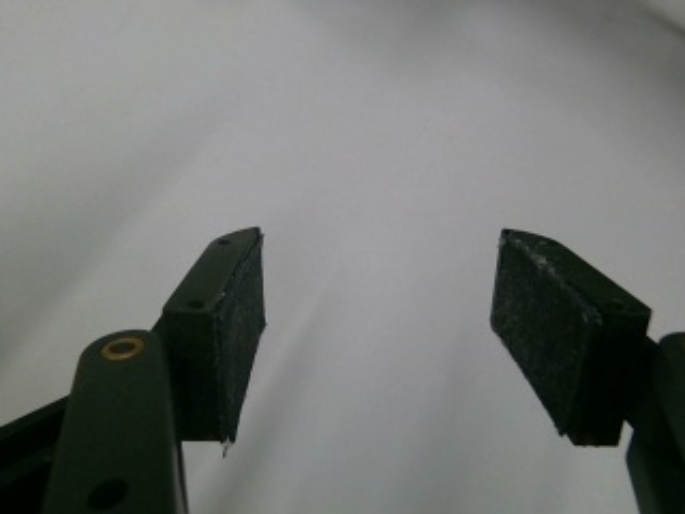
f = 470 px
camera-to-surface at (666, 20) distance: 327 millimetres
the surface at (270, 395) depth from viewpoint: 160 millimetres
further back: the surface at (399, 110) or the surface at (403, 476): the surface at (399, 110)
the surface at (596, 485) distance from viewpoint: 178 millimetres
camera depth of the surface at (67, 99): 187 millimetres
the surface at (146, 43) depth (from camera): 209 millimetres
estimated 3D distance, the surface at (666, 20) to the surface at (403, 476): 359 millimetres
